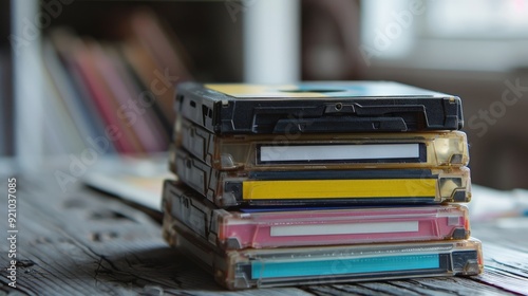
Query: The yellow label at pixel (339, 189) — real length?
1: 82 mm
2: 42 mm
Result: 1
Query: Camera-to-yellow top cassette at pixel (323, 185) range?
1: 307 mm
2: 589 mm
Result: 2
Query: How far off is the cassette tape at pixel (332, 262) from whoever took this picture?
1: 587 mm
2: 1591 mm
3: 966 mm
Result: 1
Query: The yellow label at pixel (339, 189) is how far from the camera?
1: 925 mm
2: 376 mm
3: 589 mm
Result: 3
